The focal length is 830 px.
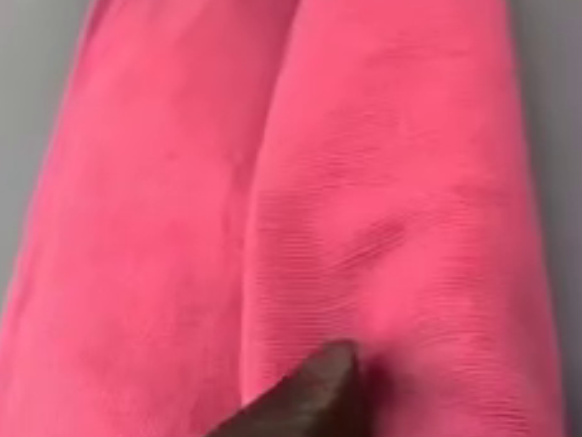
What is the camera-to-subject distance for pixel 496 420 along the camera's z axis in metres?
0.097

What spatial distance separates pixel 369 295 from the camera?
115mm

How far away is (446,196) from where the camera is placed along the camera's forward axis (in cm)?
11.7

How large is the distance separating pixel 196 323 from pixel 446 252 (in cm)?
4.9

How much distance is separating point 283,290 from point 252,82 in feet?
0.184

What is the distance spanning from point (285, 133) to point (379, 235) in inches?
1.07

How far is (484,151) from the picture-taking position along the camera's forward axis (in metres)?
0.119

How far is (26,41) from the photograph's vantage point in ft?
0.711

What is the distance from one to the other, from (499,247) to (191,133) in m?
0.073

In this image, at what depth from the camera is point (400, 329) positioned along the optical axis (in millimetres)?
108

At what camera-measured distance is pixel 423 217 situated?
117 millimetres

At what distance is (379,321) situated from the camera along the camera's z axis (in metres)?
0.111

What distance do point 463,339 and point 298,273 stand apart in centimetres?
2.9

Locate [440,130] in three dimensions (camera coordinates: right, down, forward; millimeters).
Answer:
(23, -13, 123)

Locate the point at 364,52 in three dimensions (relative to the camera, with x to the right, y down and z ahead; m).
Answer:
(0.012, -0.027, 0.136)

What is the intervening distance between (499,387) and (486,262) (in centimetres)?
1.8

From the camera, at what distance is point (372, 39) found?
0.448 ft

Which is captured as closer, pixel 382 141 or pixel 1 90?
pixel 382 141

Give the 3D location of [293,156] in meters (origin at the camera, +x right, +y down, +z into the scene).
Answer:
(0.001, -0.010, 0.132)
